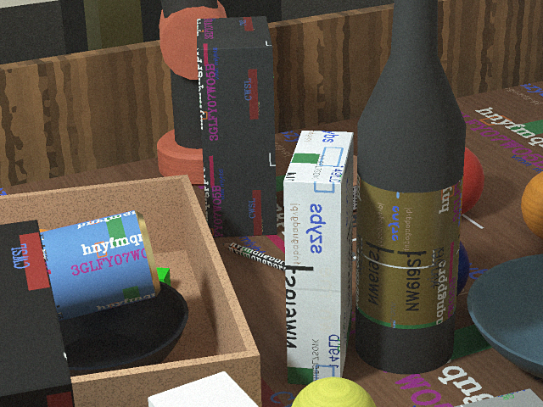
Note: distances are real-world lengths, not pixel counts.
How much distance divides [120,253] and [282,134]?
20.15 inches

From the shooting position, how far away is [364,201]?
77.5 centimetres

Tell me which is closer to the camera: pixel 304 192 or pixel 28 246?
pixel 28 246

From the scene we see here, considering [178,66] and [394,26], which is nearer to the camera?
[394,26]

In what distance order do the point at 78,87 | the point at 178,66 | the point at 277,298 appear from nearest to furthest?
the point at 277,298 → the point at 178,66 → the point at 78,87

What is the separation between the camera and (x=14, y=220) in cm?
94.5

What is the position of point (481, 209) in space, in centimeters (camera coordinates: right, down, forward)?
(20.5, 0.6, 106.3)

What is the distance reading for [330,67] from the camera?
4.349ft

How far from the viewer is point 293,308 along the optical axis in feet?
2.549

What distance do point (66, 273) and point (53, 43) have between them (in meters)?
3.983

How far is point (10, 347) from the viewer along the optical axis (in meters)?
0.467

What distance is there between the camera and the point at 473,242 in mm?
1001

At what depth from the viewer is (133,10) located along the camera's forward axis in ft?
6.849

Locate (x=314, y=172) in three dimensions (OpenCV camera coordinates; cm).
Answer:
(2.9, -2.1, 74.5)

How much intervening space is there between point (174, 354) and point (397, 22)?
1.010 feet

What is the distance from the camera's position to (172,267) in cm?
96.6

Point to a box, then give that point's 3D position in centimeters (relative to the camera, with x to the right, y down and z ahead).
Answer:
(237, 125), at (-3.0, -7.0, 97.5)

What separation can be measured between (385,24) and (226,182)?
43.3 cm
